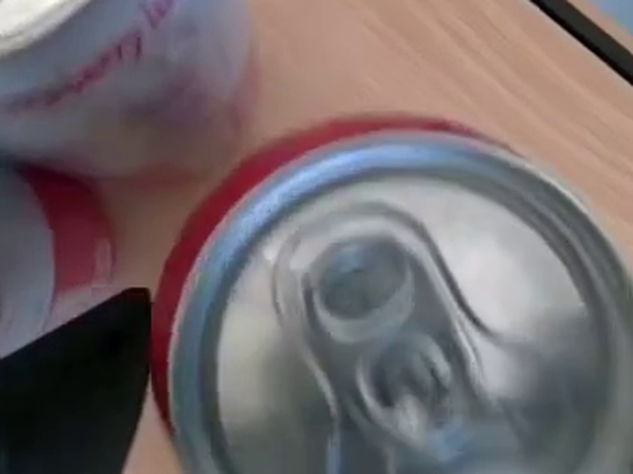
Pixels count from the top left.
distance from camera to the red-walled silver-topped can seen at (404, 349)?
6.8 centimetres
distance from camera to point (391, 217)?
6.8 centimetres
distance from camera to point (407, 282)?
6.8 centimetres
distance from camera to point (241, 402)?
6.8 centimetres
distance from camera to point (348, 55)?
18.4 centimetres
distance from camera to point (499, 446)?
7.0 centimetres
